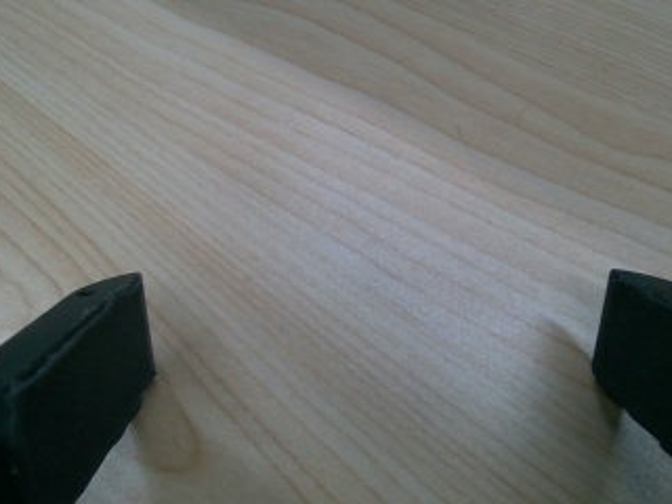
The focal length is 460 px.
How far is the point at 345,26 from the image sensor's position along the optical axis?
147mm

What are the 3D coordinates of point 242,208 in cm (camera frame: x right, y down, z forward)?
(-2.4, -1.1, 11.8)

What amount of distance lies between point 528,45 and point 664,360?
0.112 meters

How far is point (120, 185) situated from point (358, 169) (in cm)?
6.3

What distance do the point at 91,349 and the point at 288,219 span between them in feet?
0.200

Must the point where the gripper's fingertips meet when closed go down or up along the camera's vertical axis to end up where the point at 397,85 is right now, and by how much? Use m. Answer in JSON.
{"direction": "up", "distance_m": 0.057}

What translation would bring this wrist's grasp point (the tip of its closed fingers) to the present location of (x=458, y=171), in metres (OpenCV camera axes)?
(0.026, -0.028, 0.012)

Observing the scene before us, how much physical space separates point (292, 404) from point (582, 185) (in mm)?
94

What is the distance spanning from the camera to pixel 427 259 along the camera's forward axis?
113 mm

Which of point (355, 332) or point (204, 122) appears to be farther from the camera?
point (204, 122)

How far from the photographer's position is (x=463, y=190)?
122 mm

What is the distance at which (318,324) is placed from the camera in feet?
0.348

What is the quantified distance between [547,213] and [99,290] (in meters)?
0.106

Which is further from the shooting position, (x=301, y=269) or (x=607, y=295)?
(x=301, y=269)

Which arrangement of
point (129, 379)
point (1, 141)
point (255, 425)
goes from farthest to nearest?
point (1, 141)
point (255, 425)
point (129, 379)

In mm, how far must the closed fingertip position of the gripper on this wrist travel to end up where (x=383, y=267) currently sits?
5

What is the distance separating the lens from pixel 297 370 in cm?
10.1

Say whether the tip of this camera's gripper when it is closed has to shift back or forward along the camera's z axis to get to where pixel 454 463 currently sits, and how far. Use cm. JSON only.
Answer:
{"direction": "back", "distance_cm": 1.8}

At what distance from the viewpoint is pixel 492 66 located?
14.1cm

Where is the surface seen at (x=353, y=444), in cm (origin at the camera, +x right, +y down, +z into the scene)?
(0.4, 4.0, 9.6)

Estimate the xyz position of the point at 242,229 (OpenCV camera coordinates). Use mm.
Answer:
(-24, -6, 116)

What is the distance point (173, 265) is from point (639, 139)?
0.434 feet

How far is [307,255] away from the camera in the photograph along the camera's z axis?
0.113m

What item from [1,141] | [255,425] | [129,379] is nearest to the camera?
[129,379]

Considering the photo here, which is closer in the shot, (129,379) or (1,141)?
(129,379)

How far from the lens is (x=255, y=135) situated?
0.420 ft

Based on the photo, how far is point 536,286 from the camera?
4.36 inches
